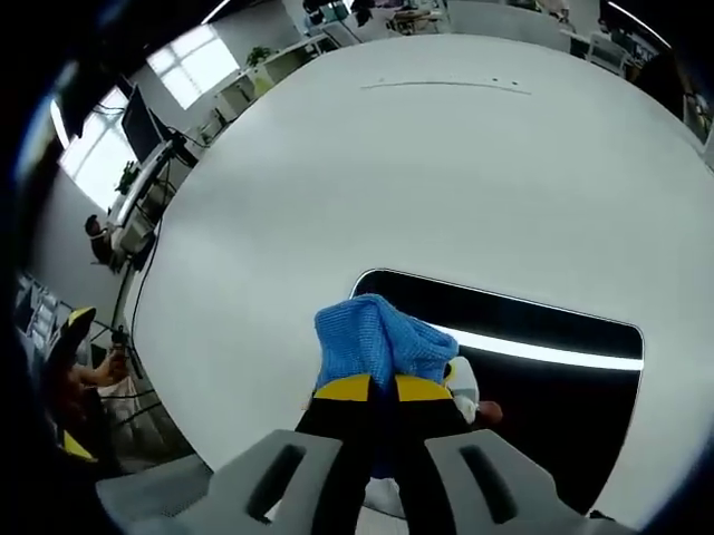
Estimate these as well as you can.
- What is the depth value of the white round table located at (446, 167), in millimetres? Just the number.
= 186
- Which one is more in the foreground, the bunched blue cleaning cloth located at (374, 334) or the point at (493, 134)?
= bunched blue cleaning cloth located at (374, 334)
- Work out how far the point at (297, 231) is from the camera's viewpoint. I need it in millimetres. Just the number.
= 205
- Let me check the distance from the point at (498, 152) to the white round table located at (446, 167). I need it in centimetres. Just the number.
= 5.9
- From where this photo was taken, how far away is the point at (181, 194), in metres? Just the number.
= 0.388
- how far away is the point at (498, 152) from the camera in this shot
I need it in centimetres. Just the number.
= 17.8
